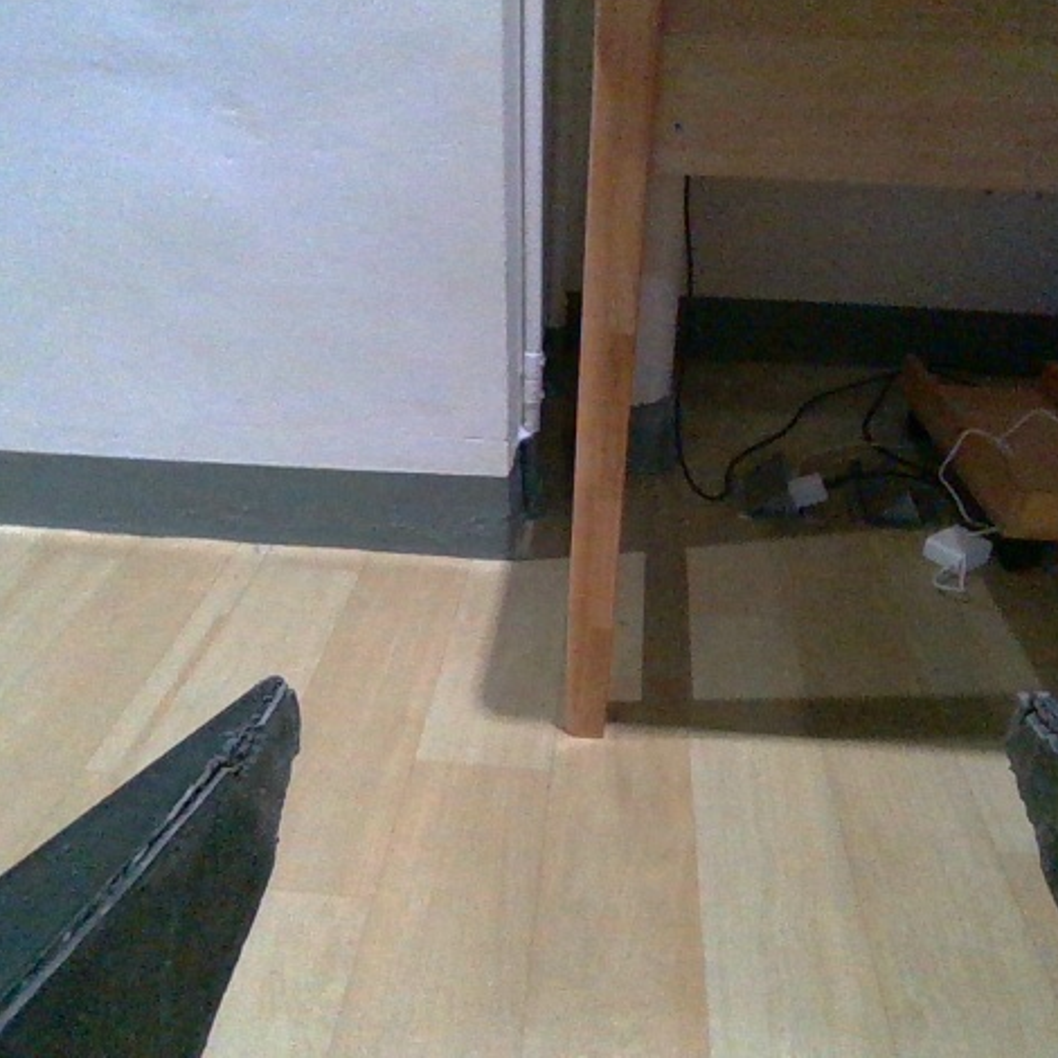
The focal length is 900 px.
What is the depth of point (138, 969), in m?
0.071
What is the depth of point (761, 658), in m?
0.914
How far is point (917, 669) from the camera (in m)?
0.910
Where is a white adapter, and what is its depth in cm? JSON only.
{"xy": [951, 550], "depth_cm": 105.0}
